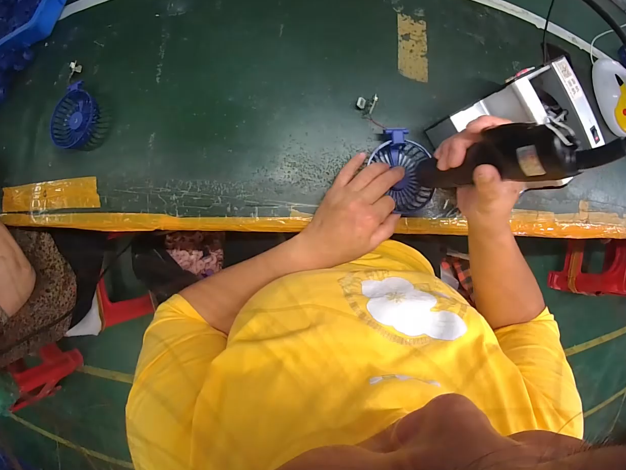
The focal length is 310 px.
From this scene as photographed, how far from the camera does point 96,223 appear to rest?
1.192 feet

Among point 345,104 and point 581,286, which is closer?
point 345,104

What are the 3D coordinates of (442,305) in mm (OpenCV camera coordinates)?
(124, 68, 276)

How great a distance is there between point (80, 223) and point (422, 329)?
0.458 metres

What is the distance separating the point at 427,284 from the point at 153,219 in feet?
1.131

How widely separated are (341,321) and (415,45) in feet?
1.248

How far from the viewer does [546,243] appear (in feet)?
3.241

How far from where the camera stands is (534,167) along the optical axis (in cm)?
16.4

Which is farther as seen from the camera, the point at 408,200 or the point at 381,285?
the point at 408,200

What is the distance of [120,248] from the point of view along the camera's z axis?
3.313 ft

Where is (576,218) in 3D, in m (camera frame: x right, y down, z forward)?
(0.456, -0.028, 0.399)

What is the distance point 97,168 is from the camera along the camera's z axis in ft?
1.193

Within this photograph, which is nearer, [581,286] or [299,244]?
[299,244]

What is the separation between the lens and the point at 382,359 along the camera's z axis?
0.819 feet

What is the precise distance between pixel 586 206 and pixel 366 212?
0.435 metres

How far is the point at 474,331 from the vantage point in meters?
0.253

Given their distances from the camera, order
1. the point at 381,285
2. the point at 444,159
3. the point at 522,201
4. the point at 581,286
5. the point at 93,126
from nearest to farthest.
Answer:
the point at 444,159, the point at 381,285, the point at 93,126, the point at 522,201, the point at 581,286

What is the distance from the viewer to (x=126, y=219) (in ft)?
1.219

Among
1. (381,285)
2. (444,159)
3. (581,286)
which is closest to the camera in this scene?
(444,159)

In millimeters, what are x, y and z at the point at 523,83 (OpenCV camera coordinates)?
(215, -155, 238)

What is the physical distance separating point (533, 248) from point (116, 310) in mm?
1416

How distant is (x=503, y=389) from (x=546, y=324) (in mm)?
156

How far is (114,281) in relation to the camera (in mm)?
1025
